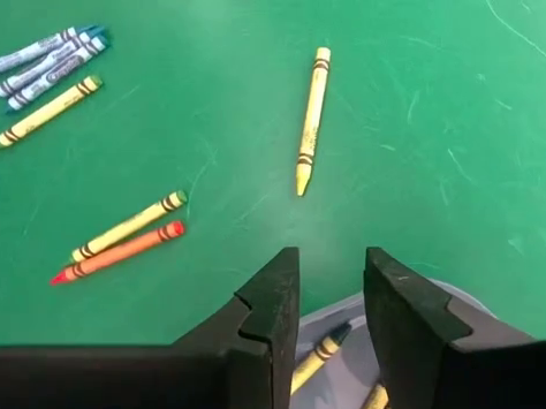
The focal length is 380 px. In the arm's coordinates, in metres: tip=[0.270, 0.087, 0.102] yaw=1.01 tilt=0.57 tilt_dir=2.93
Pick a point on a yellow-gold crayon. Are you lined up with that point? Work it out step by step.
Yellow-gold crayon: at (83, 88)
Where the gripper would land: (361, 268)
Offset right in the picture ≈ -0.182 m
Offset up in the picture ≈ 0.121 m
Picture right, in the arm's axes = (cos(yaw), sin(yaw)) = (cos(1.01), sin(1.01)) = (0.532, 0.847)
Picture up, in the arm's axes = (-sin(yaw), cos(yaw)) = (-0.847, 0.532)
Move = offset right × picture right + offset up × picture up = -0.182 × (0.532, 0.847) + 0.121 × (-0.847, 0.532) = (-0.199, -0.090) m
Target = tip + move = (0.270, 0.087) + (-0.199, -0.090) = (0.071, -0.003) m
Length of the move = √((-0.199)² + (-0.090)²) = 0.218 m
Lined up (within 0.02 m)? 0.218 ≥ 0.02, so no
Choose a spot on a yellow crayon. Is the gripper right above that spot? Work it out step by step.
Yellow crayon: at (303, 168)
Where the gripper would land: (361, 268)
Offset right in the picture ≈ -0.032 m
Offset up in the picture ≈ 0.058 m
Picture right, in the arm's axes = (cos(yaw), sin(yaw)) = (cos(1.01), sin(1.01)) = (0.532, 0.847)
Picture up, in the arm's axes = (-sin(yaw), cos(yaw)) = (-0.847, 0.532)
Move = offset right × picture right + offset up × picture up = -0.032 × (0.532, 0.847) + 0.058 × (-0.847, 0.532) = (-0.066, 0.004) m
Target = tip + move = (0.270, 0.087) + (-0.066, 0.004) = (0.204, 0.091) m
Length of the move = √((-0.066)² + 0.004²) = 0.066 m
Lined up (within 0.02 m)? 0.066 ≥ 0.02, so no
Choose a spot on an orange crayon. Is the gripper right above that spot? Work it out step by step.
Orange crayon: at (168, 232)
Where the gripper would land: (361, 268)
Offset right in the picture ≈ -0.114 m
Offset up in the picture ≈ 0.022 m
Picture right, in the arm's axes = (cos(yaw), sin(yaw)) = (cos(1.01), sin(1.01)) = (0.532, 0.847)
Picture up, in the arm's axes = (-sin(yaw), cos(yaw)) = (-0.847, 0.532)
Move = offset right × picture right + offset up × picture up = -0.114 × (0.532, 0.847) + 0.022 × (-0.847, 0.532) = (-0.079, -0.085) m
Target = tip + move = (0.270, 0.087) + (-0.079, -0.085) = (0.191, 0.002) m
Length of the move = √((-0.079)² + (-0.085)²) = 0.116 m
Lined up (within 0.02 m)? 0.116 ≥ 0.02, so no
